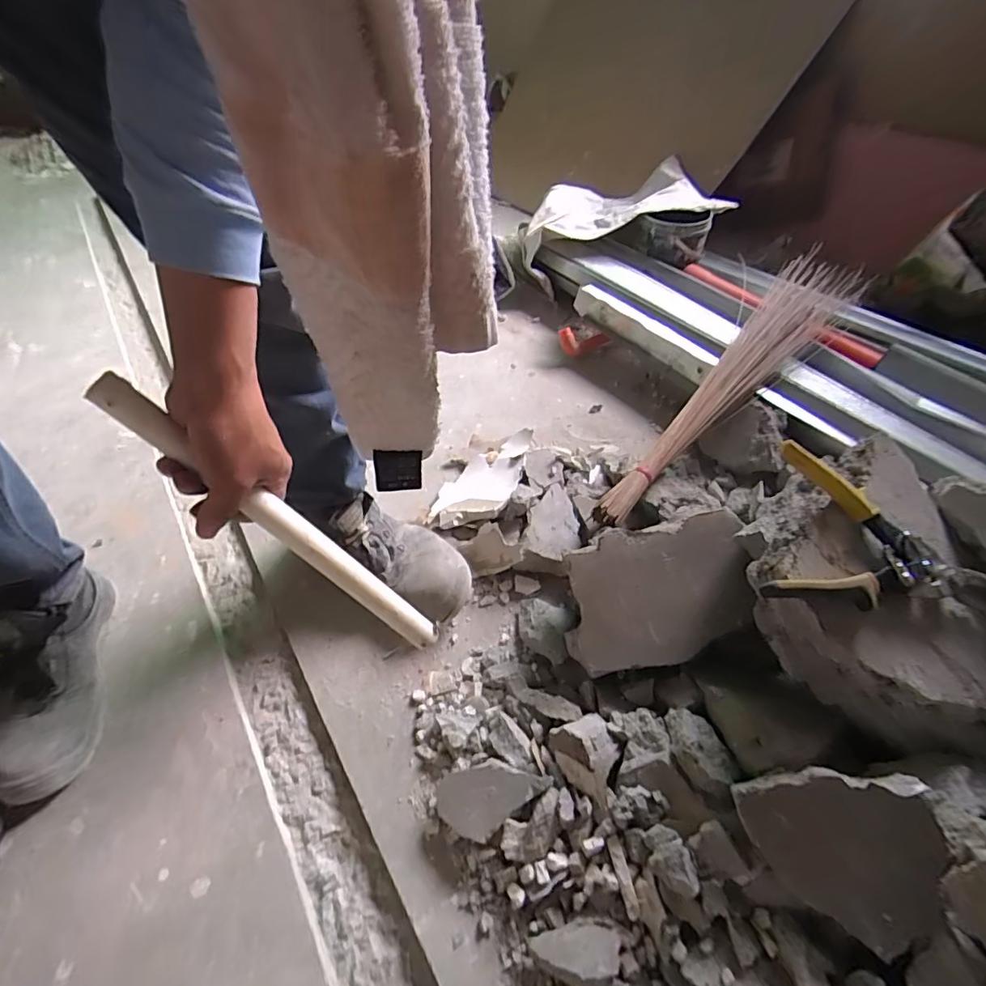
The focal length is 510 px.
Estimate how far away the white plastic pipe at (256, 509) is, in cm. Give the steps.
Opposite edges: (93, 381), (435, 638)
Actual span ≈ 35.1 cm
Span in the image = √((435 − 93)² + (638 − 381)²) = 428 px
Distance = focal length × actual span ÷ span in the image = 510 × 35.1 ÷ 428 = 41.8 cm
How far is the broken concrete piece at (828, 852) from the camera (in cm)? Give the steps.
Opposite edges: (754, 847), (948, 847)
Actual span ≈ 16.0 cm
Span in the image = 948 − 754 = 194 px
Distance = focal length × actual span ÷ span in the image = 510 × 16.0 ÷ 194 = 42.1 cm
